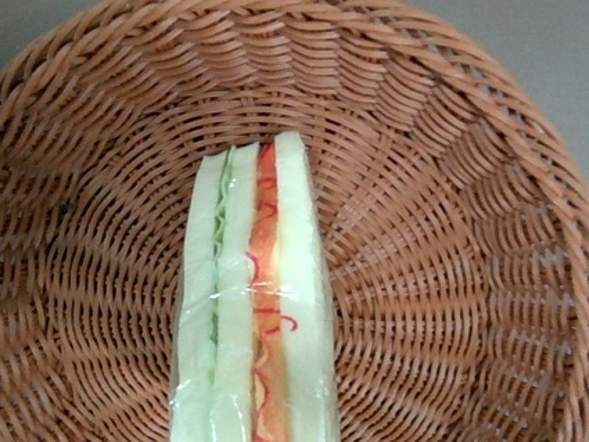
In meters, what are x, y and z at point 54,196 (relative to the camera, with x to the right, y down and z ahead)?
(-0.111, -0.011, 0.254)

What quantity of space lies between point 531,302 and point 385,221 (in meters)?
0.074

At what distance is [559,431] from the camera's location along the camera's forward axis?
0.700ft

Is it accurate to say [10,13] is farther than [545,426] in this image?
Yes

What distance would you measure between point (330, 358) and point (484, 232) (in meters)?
0.111

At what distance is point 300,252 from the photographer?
19.2cm

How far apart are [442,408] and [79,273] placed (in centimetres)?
19.2

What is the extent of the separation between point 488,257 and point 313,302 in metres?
0.109

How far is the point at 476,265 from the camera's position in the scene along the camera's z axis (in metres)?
0.255

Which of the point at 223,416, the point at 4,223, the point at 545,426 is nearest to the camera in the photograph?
the point at 223,416

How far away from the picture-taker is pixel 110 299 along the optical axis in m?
0.265

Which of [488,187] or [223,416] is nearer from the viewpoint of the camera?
[223,416]

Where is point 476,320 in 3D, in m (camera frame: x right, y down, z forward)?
(0.088, 0.049, 0.256)

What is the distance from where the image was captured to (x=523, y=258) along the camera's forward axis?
230 mm

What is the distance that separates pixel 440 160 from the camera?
0.246 meters

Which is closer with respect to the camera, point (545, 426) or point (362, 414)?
point (545, 426)

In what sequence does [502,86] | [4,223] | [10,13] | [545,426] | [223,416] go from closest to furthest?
[223,416] < [502,86] < [545,426] < [4,223] < [10,13]

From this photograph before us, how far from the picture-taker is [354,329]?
0.847 ft

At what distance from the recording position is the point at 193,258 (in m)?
0.199

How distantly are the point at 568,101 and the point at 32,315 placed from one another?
28.0 centimetres

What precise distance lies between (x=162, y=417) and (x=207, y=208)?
0.126 m

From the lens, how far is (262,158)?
22.1 centimetres

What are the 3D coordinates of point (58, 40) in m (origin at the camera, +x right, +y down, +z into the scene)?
(-0.088, -0.067, 0.207)
